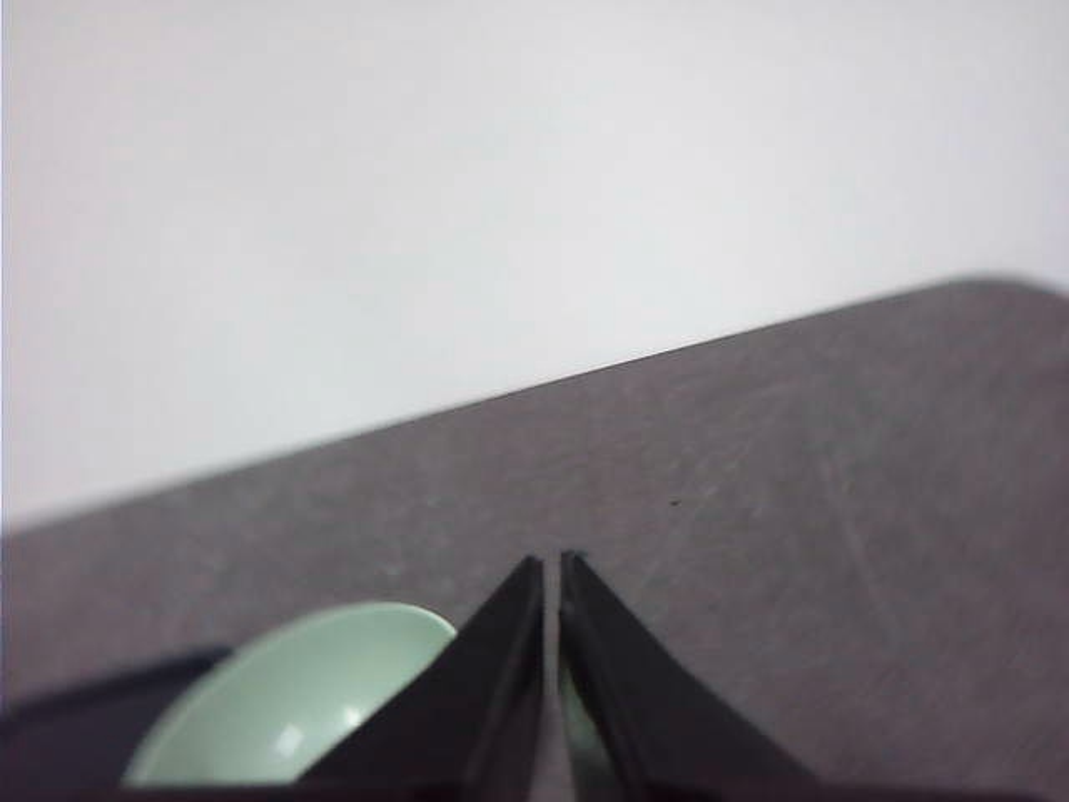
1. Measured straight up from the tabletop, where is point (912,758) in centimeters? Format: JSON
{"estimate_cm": 0.0}
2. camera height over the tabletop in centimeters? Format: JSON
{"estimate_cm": 24.2}
